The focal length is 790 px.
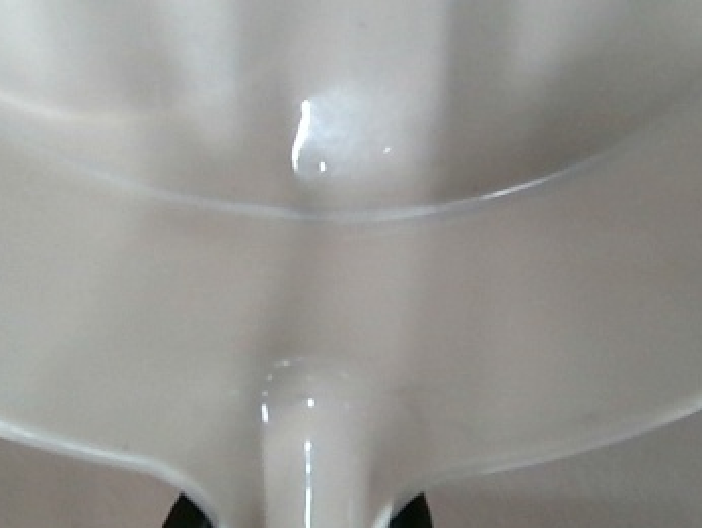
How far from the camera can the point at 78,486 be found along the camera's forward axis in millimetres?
224

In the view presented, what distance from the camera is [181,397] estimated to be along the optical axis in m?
0.14

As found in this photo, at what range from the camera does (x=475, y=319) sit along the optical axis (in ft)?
0.51

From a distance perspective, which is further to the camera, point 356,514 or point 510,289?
point 510,289

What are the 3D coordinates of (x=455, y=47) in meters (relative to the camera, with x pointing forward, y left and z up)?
(0.158, -0.021, 0.044)

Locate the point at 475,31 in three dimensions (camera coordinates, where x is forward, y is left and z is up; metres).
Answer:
(0.157, -0.025, 0.047)

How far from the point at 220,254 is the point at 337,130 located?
3.7 cm

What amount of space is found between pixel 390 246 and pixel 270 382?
4.3 cm

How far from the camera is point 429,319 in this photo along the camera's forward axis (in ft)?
0.52

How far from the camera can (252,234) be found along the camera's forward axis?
17.5 centimetres

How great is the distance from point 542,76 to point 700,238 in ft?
0.15

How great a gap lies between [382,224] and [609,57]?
0.06 metres

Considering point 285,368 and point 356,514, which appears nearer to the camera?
point 356,514

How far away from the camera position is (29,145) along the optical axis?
0.17 m

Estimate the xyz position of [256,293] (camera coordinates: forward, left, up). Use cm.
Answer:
(16.6, 2.0, -0.6)

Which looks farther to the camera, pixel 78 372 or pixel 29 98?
pixel 29 98

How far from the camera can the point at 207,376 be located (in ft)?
0.49

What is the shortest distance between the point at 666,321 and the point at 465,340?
3.7 cm

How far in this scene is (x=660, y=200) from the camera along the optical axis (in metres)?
0.16

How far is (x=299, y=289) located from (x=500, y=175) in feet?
0.17

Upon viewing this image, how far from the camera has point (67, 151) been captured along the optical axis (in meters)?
0.17
